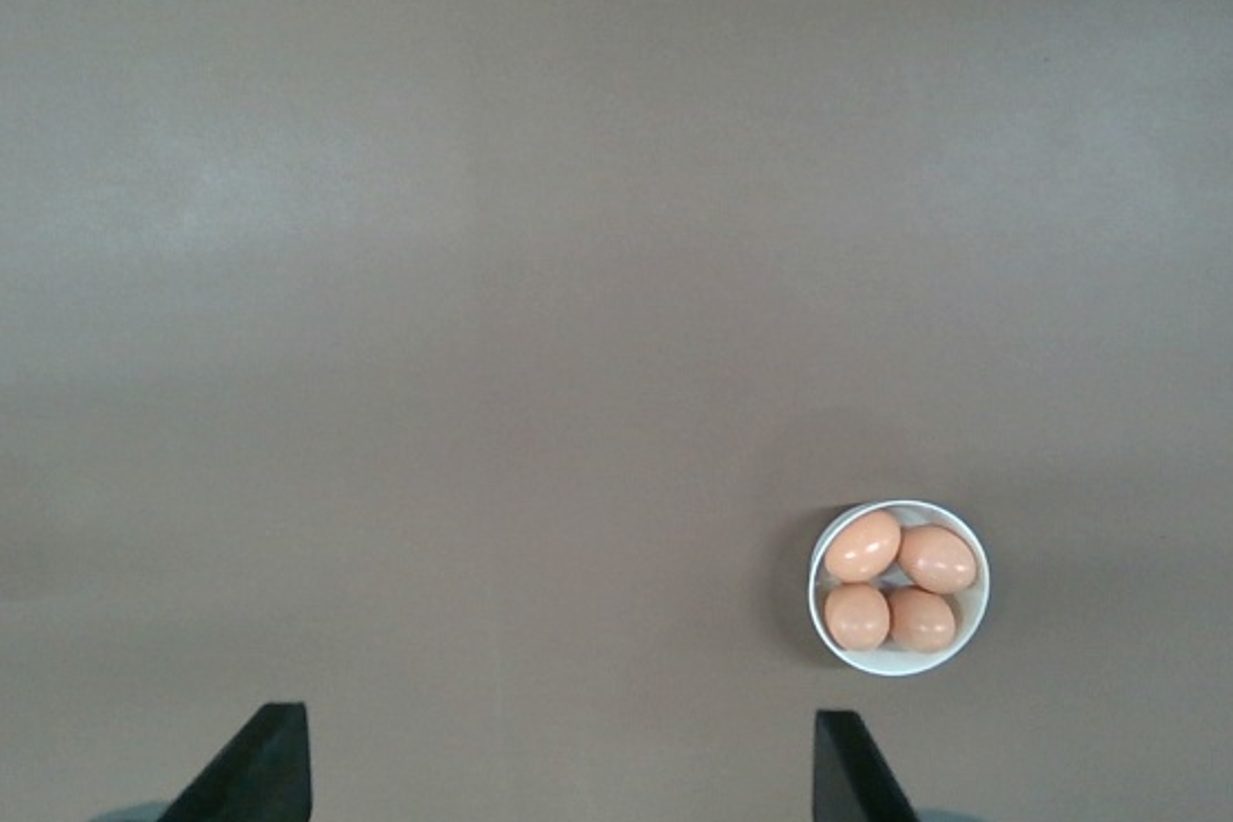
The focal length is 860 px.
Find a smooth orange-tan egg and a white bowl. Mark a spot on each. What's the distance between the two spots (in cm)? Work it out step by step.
Smooth orange-tan egg: pixel (865, 546), depth ≈ 56.2 cm
White bowl: pixel (890, 661), depth ≈ 58.5 cm
Offset in the image plane ≈ 8.6 cm
Depth offset = 58.5 - 56.2 = 2.3 cm
Straight-line distance = √(offset in the image plane² + depth offset²) = √(8.6² + 2.3²) = 8.9 cm
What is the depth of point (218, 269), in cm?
56.6
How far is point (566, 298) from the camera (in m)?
0.574
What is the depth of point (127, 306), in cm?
56.9
